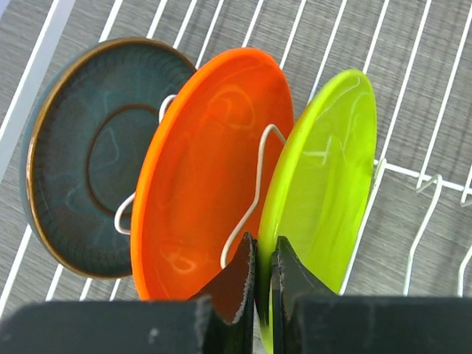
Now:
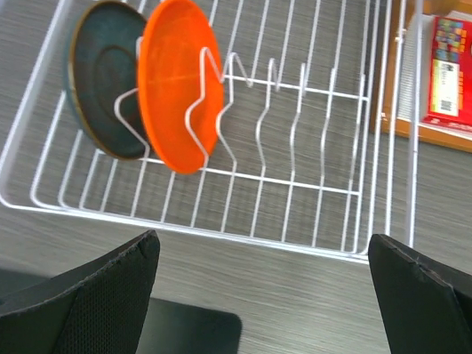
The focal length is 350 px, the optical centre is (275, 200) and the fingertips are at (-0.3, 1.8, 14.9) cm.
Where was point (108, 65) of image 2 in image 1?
[113, 136]
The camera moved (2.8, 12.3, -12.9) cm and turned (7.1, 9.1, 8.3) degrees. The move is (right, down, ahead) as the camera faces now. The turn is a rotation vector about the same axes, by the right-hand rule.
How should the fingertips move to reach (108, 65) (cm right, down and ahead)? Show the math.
Match in image 1: (113, 136)
Lens distortion: small
With the camera's turn undone = (113, 136) rotated by (-7.1, -9.1, -8.3) degrees = (37, 206)
Shift in y = 206 - 65 = 141 px
Pixels from centre = 206 - 200 = 6 px
Depth = (focal length * move down - pixels from centre * move ahead) / shift = (350 * 12.3 - 6 * (-12.9)) / 141 = (4305 - (-77.4)) / 141 = 4382.4 / 141 = 31.1 cm
Right of the camera ~ -15.1 cm
Down from the camera ~ -12.1 cm
Offset = (right, down, depth) - fingertips = (-15.1, -12.1, 31.1) - (-0.3, 1.8, 14.9) = (-14.8, -13.9, 16.2) cm
Is that point where the fingertips would close? no
